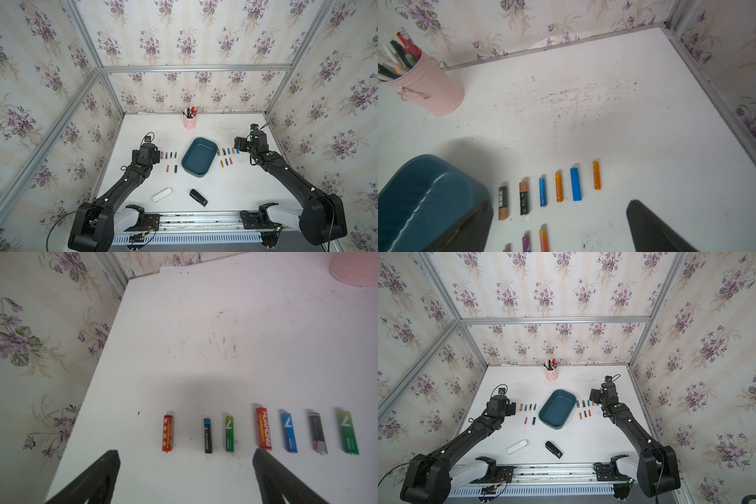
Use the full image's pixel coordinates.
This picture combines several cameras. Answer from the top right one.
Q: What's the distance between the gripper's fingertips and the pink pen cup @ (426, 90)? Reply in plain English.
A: Straight-line range from the fingertips to the pink pen cup @ (426, 90): 362 millimetres.
